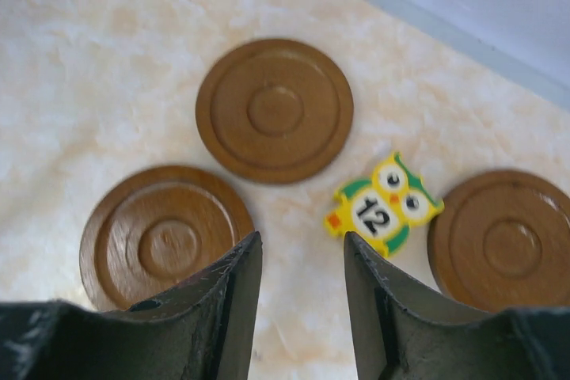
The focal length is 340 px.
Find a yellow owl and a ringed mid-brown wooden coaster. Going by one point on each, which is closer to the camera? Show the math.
Yellow owl: at (387, 203), depth ≈ 21.9 cm
Ringed mid-brown wooden coaster: at (275, 103), depth ≈ 24.5 cm
Comparison: 21.9 < 24.5
Closer: yellow owl
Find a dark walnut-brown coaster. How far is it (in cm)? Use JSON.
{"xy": [513, 251], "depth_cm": 22.6}
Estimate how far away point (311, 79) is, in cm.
24.8
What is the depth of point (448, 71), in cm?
26.1
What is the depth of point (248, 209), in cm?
23.3
